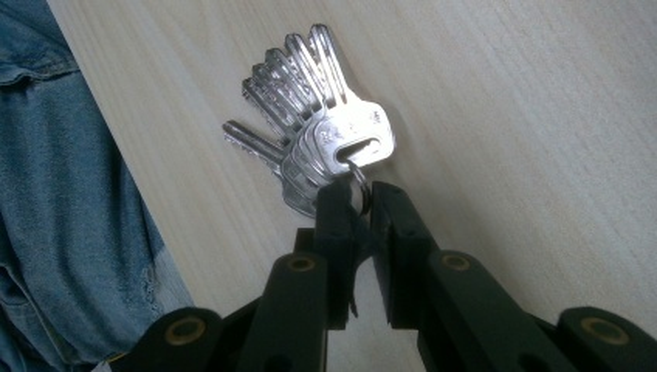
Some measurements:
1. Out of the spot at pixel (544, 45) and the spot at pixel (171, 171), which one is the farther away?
the spot at pixel (171, 171)
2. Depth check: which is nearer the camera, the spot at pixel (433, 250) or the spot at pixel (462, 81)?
the spot at pixel (433, 250)
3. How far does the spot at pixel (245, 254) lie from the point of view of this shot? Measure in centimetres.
13.3 centimeters
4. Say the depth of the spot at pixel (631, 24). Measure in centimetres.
9.0 centimeters
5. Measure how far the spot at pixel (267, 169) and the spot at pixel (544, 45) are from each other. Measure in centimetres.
9.4 centimeters
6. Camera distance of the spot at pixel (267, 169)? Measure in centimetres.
11.9 centimeters
